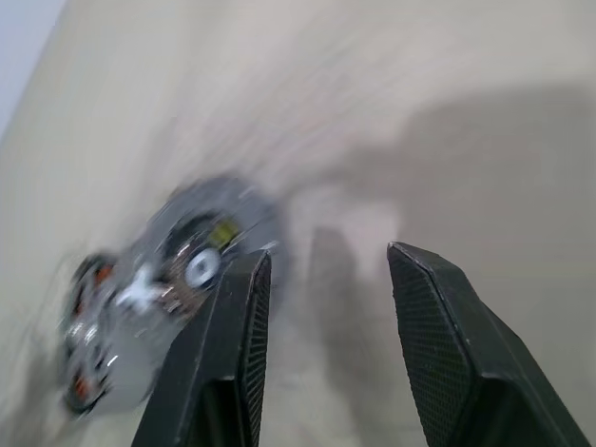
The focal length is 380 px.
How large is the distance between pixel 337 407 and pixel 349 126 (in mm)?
112

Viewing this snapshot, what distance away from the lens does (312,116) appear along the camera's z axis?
7.10 inches

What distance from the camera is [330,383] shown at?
13.1 centimetres

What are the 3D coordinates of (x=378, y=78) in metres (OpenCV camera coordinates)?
(0.035, -0.062, 0.160)

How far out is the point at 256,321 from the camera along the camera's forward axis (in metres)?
0.071

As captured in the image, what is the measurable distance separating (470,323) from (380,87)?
12.0 cm

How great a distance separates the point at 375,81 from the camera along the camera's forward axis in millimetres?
161

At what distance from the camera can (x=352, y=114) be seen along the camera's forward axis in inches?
6.51

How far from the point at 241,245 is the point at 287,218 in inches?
0.98

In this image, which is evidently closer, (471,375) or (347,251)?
(471,375)

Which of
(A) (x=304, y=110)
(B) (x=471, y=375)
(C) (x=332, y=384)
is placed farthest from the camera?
(A) (x=304, y=110)

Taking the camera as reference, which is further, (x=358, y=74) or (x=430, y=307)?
(x=358, y=74)

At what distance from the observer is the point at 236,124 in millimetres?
217

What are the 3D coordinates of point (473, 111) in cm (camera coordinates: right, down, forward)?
(6.1, -3.8, 12.9)

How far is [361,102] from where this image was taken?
163 millimetres

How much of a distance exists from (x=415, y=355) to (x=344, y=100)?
0.123 metres

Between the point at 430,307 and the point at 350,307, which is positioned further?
the point at 350,307

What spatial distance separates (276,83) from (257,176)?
0.054 meters

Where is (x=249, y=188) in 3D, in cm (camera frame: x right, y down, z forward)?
(-2.5, -1.8, 19.0)

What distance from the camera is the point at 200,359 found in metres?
0.061

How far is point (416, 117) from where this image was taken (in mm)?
143

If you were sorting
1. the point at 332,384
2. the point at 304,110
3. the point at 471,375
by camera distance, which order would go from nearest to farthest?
the point at 471,375
the point at 332,384
the point at 304,110

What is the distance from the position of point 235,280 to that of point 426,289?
3.8 cm
